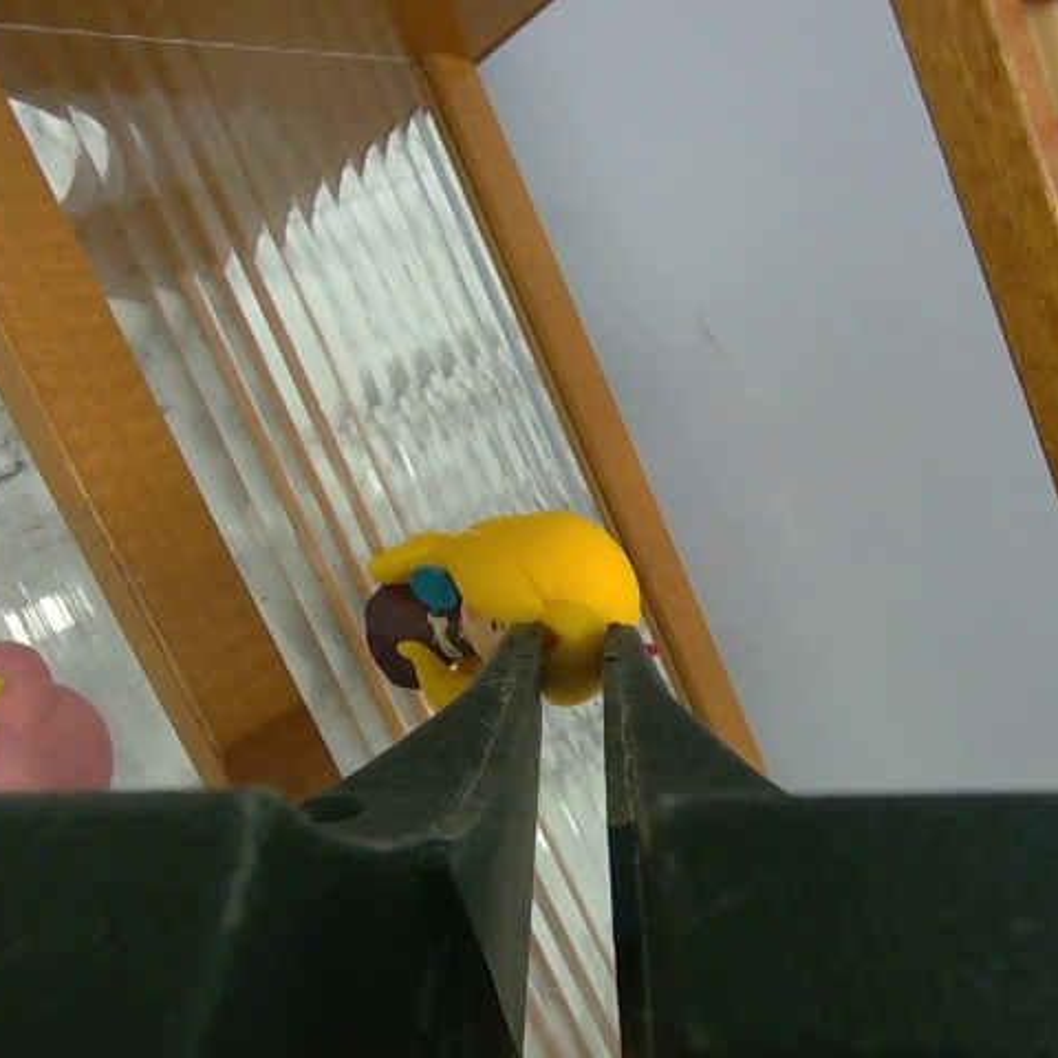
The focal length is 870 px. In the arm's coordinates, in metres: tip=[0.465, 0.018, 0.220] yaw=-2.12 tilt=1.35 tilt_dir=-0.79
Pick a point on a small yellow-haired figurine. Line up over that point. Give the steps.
Small yellow-haired figurine: at (552, 571)
Going straight down, the gripper lands at: (574, 647)
Offset right in the image ≈ -0.006 m
Offset up in the image ≈ 0.013 m
Image right, in the arm's axes = (cos(yaw), sin(yaw)) = (cos(-2.12), sin(-2.12)) = (-0.522, -0.853)
Image up, in the arm's axes = (-sin(yaw), cos(yaw)) = (0.853, -0.522)
Move = offset right × image right + offset up × image up = -0.006 × (-0.522, -0.853) + 0.013 × (0.853, -0.522) = (0.014, -0.002) m
Goal = tip + move = (0.465, 0.018) + (0.014, -0.002) = (0.479, 0.016) m
Distance to move = √(0.014² + (-0.002)²) = 0.014 m
Lined up already (within 0.02 m)? 0.014 < 0.02, so yes
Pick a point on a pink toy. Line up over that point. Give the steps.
Pink toy: at (14, 732)
Going straight down, the gripper lands at: (574, 647)
Offset right in the image ≈ -0.052 m
Offset up in the image ≈ -0.006 m
Image right, in the arm's axes = (cos(yaw), sin(yaw)) = (cos(-2.12), sin(-2.12)) = (-0.522, -0.853)
Image up, in the arm's axes = (-sin(yaw), cos(yaw)) = (0.853, -0.522)
Move = offset right × image right + offset up × image up = -0.052 × (-0.522, -0.853) + (-0.006) × (0.853, -0.522) = (0.022, 0.047) m
Goal = tip + move = (0.465, 0.018) + (0.022, 0.047) = (0.487, 0.065) m
Distance to move = √(0.022² + 0.047²) = 0.052 m
Lined up already (within 0.02 m)? 0.052 ≥ 0.02, so no
